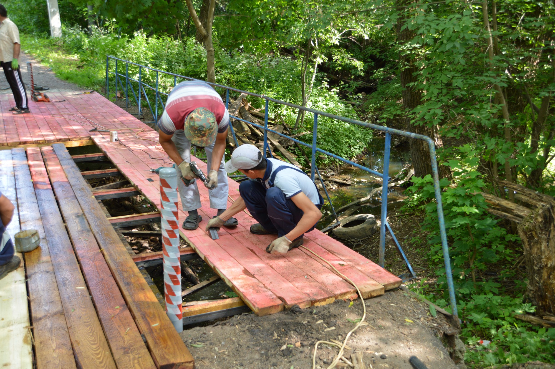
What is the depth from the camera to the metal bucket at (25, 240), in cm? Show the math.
Edge pixels: (14, 240), (40, 240)
Physical span parallel to the image plane: about 20.5 cm
Span in the image = 40 - 14 = 26 px
Focal length: about 410 px
Distance = focal length * physical span / span in the image = 410 * 20.5 / 26 = 323.3 cm
